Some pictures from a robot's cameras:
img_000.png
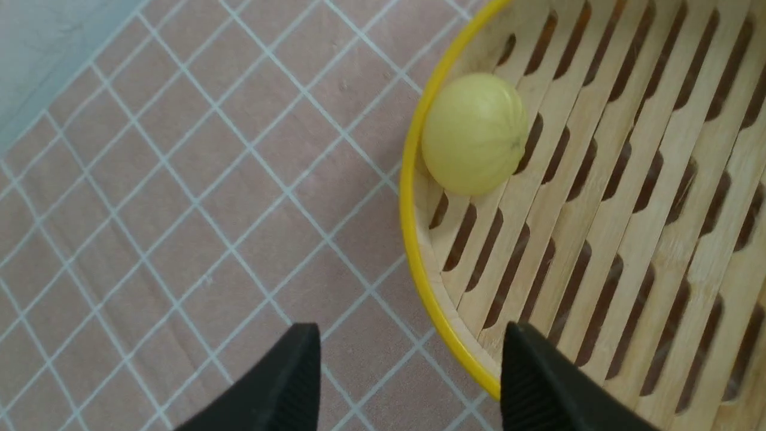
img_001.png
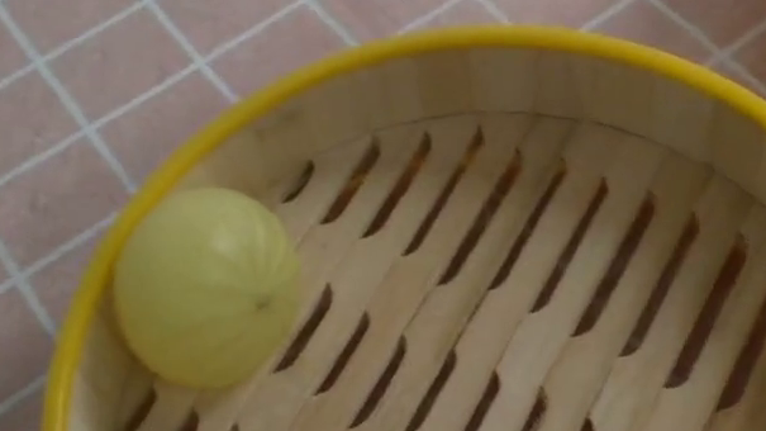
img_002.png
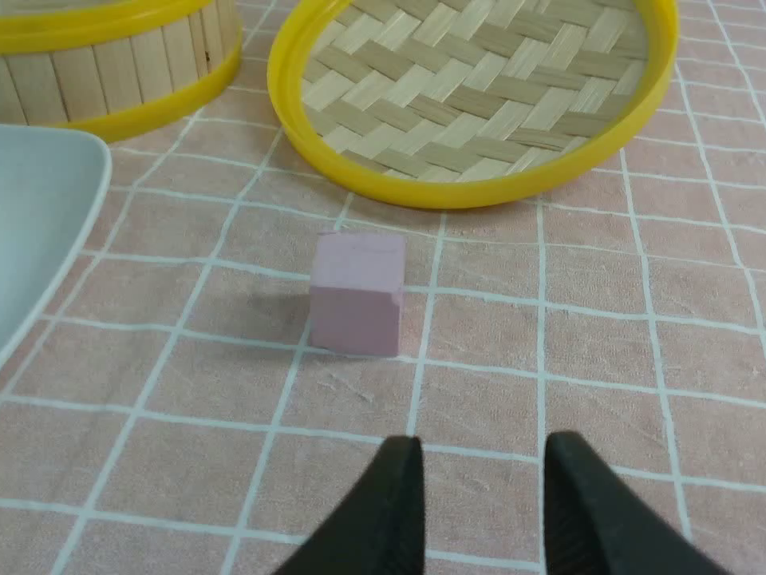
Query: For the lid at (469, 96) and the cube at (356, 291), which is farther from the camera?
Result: The lid.
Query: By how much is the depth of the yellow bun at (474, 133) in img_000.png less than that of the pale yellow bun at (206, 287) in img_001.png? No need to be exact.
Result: 7 cm.
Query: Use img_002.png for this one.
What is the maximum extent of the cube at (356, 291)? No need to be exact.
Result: Around 5 cm.
